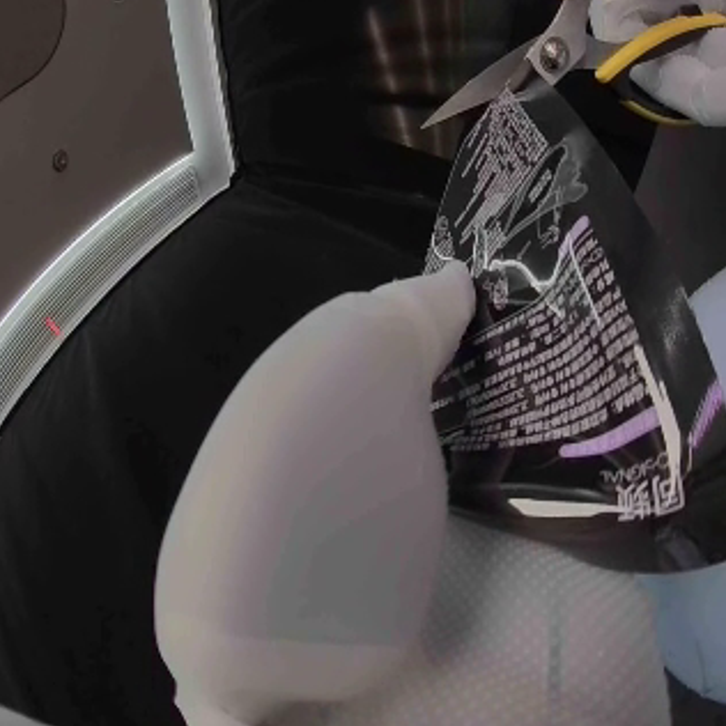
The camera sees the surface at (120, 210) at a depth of 98.6 cm.
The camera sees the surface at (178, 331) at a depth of 93.0 cm.
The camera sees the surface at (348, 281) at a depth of 105.1 cm.
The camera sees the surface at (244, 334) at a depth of 92.7 cm.
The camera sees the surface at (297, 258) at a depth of 112.9 cm.
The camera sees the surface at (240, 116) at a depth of 125.7 cm.
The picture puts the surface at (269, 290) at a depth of 103.3 cm.
